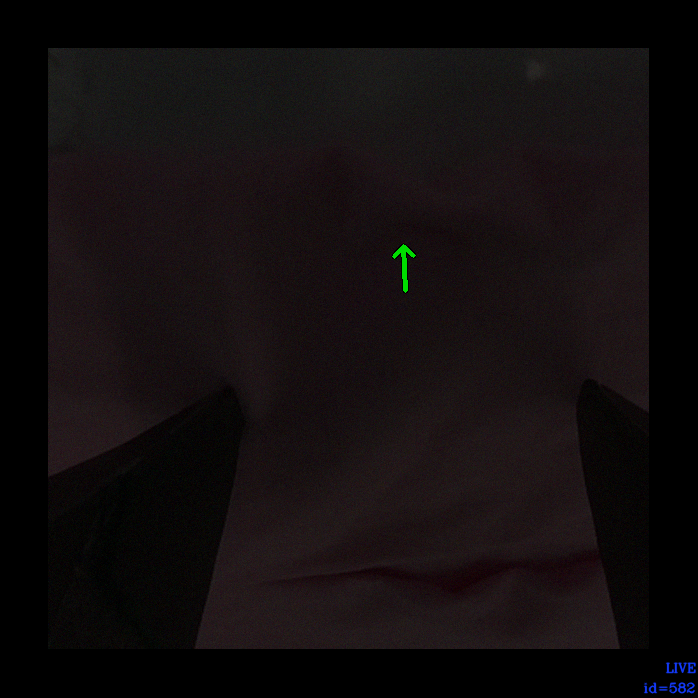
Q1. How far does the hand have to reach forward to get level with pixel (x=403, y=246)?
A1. It's 13 mm.

